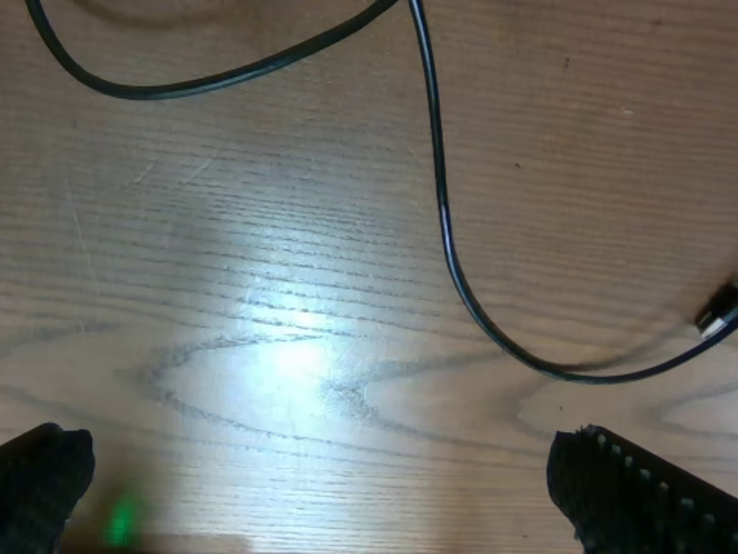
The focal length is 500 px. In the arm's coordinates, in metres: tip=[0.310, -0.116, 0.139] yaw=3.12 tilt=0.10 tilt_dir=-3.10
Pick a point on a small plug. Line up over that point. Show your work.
Small plug: at (735, 297)
Spot straight below the gripper: (289, 208)
Gap right in the image ~ 0.240 m
Gap up in the image ~ -0.053 m
Image right, in the arm's axes = (cos(yaw), sin(yaw)) = (cos(3.12), sin(3.12)) = (-1.000, 0.022)
Image up, in the arm's axes = (-sin(yaw), cos(yaw)) = (-0.022, -1.000)
Move = gap right * image right + gap up * image up = 0.240 * (-1.000, 0.022) + (-0.053) * (-0.022, -1.000) = (-0.239, 0.058) m
Goal = tip + move = (0.310, -0.116) + (-0.239, 0.058) = (0.071, -0.058) m
Length of the move = sqrt((-0.239)**2 + 0.058**2) = 0.246 m
Lined up before the move (within 0.02 m)? 0.246 >= 0.02, so no
